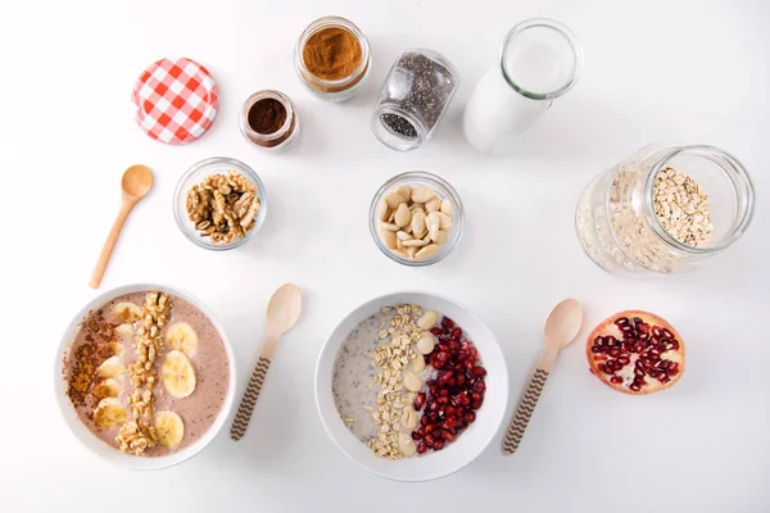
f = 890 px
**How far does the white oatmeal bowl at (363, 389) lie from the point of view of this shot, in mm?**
808

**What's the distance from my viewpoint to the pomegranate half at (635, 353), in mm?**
810

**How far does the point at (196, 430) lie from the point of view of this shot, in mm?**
784

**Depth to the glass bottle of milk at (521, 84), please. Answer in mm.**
734

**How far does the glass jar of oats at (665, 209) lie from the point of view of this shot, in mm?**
765

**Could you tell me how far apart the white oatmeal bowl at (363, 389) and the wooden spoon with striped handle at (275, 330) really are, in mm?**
97

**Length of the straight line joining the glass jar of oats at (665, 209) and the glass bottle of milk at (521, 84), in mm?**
167

